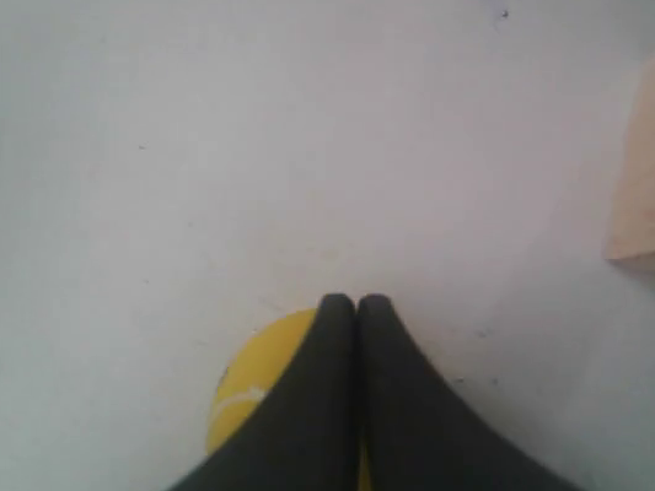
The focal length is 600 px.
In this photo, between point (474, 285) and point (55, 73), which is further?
point (55, 73)

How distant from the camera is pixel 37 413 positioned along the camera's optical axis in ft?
0.62

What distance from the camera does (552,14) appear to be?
0.17 metres

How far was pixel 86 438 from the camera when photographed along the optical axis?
0.19m

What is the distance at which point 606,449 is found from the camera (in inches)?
6.44

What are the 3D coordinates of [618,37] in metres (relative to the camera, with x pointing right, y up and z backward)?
(0.083, 0.059, -0.168)

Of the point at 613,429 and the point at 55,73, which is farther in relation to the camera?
the point at 55,73

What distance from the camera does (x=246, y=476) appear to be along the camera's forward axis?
7.1 cm

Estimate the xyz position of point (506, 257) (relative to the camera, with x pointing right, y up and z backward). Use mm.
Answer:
(50, -3, -167)

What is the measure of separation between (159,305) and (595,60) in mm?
147

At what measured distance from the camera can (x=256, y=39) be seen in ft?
0.63

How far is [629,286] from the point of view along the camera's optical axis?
0.16 meters

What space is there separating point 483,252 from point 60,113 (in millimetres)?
142

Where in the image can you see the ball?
(252, 390)

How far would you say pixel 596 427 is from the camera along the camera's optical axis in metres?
0.16

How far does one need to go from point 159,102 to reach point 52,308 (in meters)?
0.07

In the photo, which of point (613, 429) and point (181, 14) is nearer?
point (613, 429)

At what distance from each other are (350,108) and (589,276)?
8.3cm
